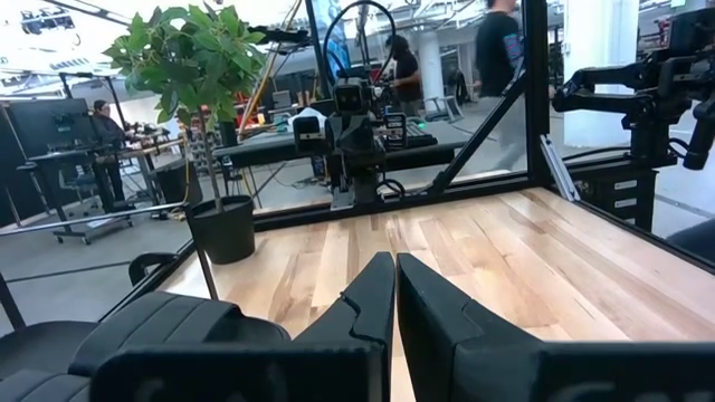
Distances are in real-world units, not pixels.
distance the point at (638, 264) and the point at (21, 281)
3614 millimetres
Estimate how far from the lens the point at (540, 89) is.
682 millimetres
What's the camera depth reading for the point at (74, 124)?
3517 millimetres
Estimate the camera's range to the point at (638, 264).
428 millimetres
am i right that the point at (127, 68) is further from camera than the point at (656, 340)
(yes/no)
yes
Need depth of the point at (68, 176) from the camera.
3515 millimetres
